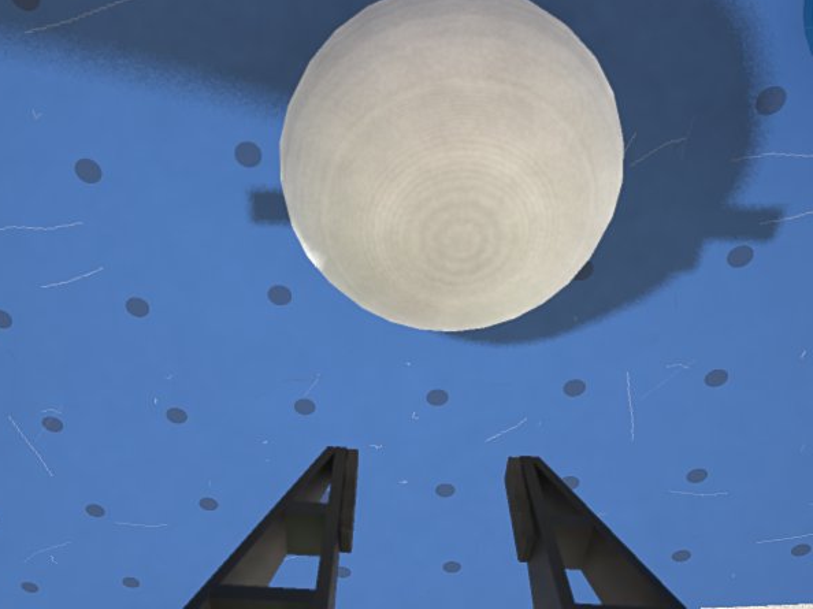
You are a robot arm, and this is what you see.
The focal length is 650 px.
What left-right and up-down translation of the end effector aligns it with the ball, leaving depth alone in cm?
Move 0.1 centimeters to the right and 5.8 centimeters up.
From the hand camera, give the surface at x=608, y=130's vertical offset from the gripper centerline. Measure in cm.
Move 5.8 centimeters up.
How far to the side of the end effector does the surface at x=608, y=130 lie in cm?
2.8 centimeters to the right, roughly.
